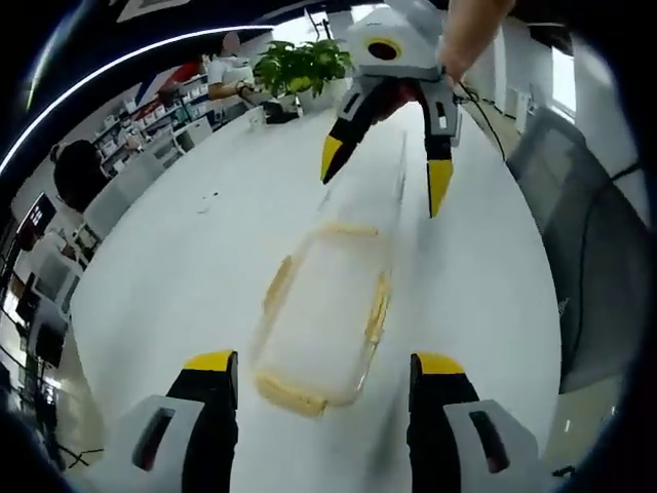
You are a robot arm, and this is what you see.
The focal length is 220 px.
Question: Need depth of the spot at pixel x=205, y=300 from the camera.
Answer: I'd estimate 9.5 in.

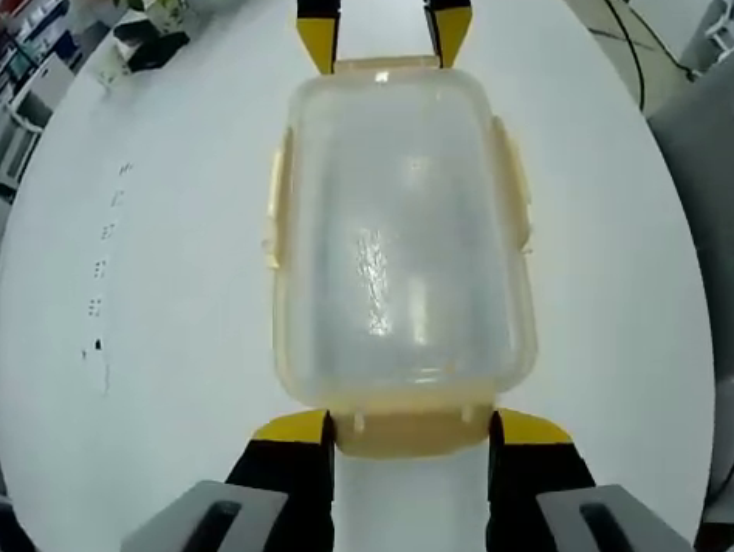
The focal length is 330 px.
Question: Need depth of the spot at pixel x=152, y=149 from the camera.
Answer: I'd estimate 12.1 in.

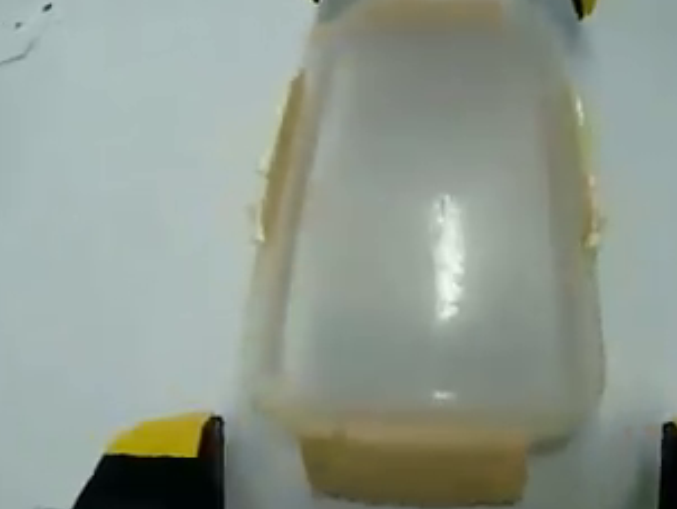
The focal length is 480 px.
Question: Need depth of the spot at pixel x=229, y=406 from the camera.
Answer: I'd estimate 5.9 in.

